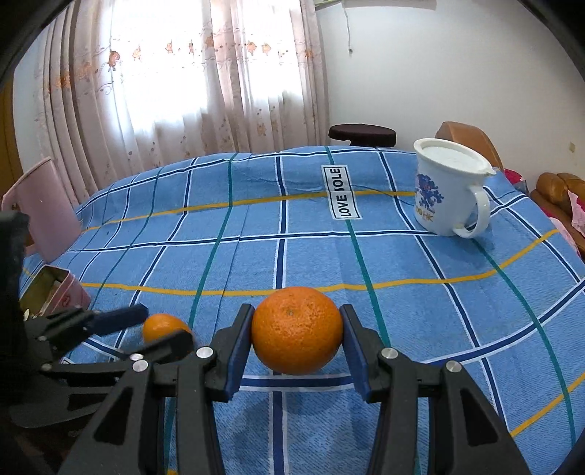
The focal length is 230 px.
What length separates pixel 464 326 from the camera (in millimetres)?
134

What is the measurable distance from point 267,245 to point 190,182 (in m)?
0.20

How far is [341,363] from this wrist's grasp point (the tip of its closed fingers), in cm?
4.5

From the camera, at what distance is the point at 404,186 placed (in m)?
0.28

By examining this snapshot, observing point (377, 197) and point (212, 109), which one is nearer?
point (377, 197)

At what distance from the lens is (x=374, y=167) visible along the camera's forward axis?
0.29 metres

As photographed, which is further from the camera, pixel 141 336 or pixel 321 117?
pixel 321 117

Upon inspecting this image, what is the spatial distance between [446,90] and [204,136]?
6.876 feet

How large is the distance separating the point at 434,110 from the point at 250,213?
222.9cm

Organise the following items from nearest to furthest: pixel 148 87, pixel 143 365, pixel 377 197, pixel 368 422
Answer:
pixel 143 365, pixel 368 422, pixel 377 197, pixel 148 87

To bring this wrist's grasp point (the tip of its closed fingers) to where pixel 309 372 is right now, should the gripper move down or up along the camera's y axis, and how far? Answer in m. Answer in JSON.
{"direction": "down", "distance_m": 0.021}

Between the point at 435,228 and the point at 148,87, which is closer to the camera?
the point at 435,228

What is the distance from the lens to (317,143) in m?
2.06

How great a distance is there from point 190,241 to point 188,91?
1220 mm

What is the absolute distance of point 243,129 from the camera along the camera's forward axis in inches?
51.70

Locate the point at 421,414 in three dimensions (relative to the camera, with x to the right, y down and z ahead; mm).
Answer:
(75, 97, 91)

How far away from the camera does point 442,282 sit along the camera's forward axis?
0.565 feet

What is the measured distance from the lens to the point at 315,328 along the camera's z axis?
9.3 centimetres

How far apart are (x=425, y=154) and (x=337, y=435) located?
25.3 cm

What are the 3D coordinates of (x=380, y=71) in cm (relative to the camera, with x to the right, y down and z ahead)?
(82.8, -174.4, 152.6)

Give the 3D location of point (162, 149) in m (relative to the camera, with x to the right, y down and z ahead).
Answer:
(-0.729, -0.560, 0.986)

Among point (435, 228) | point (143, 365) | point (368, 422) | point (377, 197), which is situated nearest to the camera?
point (143, 365)

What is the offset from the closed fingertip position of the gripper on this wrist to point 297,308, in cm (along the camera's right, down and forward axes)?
(0.0, -1.1, -3.0)

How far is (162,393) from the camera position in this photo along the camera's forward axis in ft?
0.20

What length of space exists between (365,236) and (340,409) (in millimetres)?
176

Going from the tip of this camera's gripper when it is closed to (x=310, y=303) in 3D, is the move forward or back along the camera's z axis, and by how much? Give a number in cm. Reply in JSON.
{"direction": "back", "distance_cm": 2.8}

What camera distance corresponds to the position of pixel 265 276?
0.20 m
